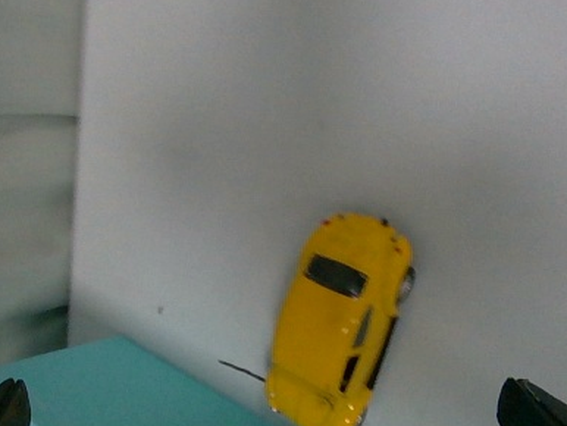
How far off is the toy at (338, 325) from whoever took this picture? 23.7 centimetres.
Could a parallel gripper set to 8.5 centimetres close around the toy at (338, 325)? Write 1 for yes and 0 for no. 1
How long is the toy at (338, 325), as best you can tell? 10.3 centimetres.
